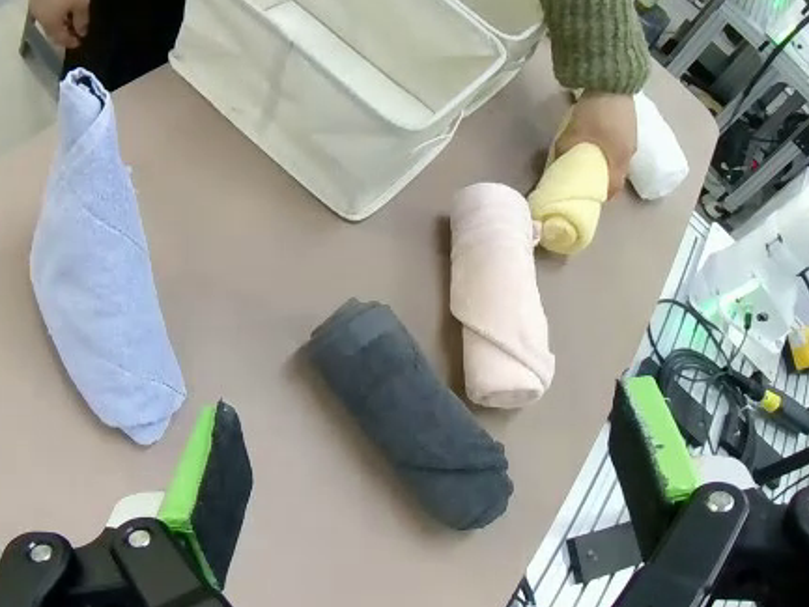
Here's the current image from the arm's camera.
[INFO] the yellow roll span across (cm): 7.4
[INFO] 3D dist the yellow roll at (567,200) to the lavender-blue cone towel at (88,262) (cm): 48.1
